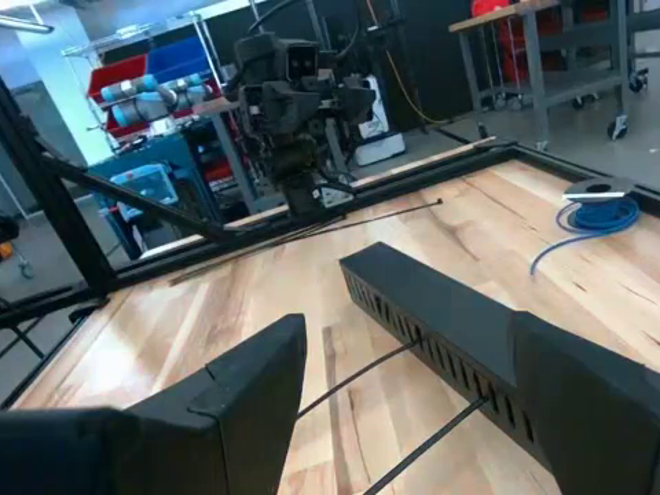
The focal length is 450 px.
Q1. How far away does point column 557, row 246 sit from the point where this was shot? Reply in plain English.
A1. I'd say 16.9 inches.

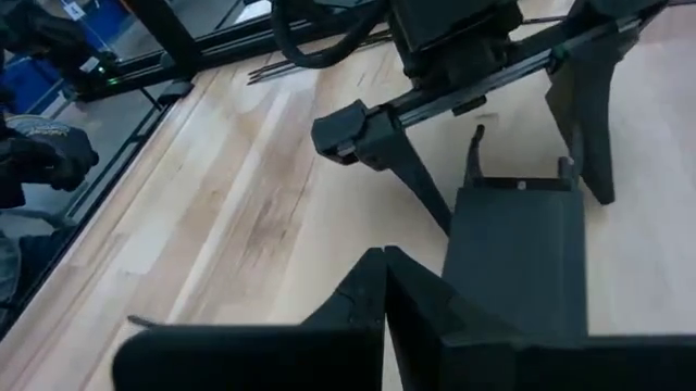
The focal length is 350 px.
Q2. How far away does point column 439, row 235 sit from the point where this was shot? Reply in plain English.
A2. I'd say 8.3 inches.

